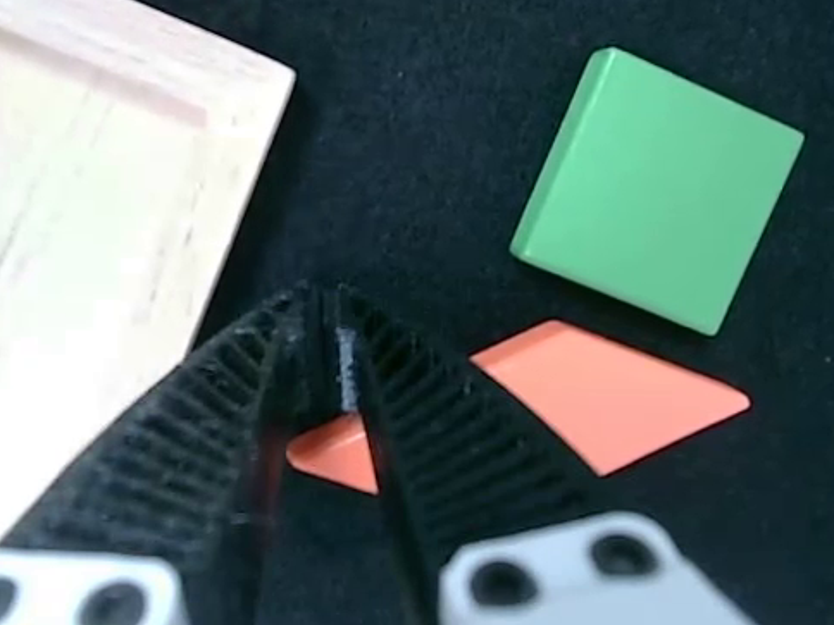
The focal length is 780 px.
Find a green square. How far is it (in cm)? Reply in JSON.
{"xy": [659, 186], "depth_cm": 12.3}
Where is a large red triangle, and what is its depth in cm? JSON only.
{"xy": [616, 402], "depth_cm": 12.6}
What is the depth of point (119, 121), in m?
0.120
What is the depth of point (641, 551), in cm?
7.7
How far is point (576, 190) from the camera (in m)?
0.122
